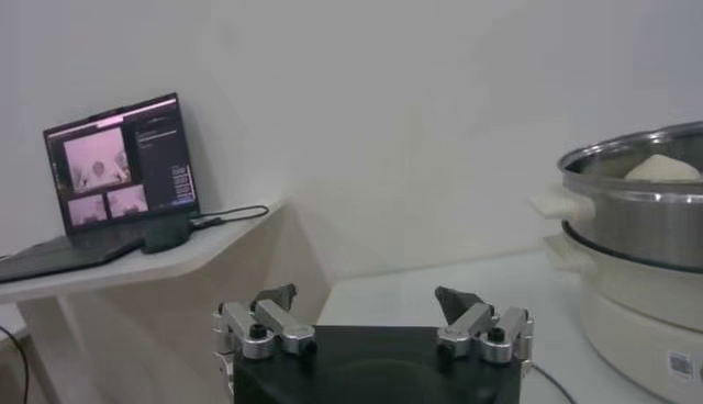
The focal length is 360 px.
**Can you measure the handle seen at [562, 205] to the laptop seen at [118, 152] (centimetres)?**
83.0 centimetres.

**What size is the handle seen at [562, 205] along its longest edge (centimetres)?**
6.5 centimetres.

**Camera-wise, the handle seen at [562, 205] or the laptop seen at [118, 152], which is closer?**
The handle.

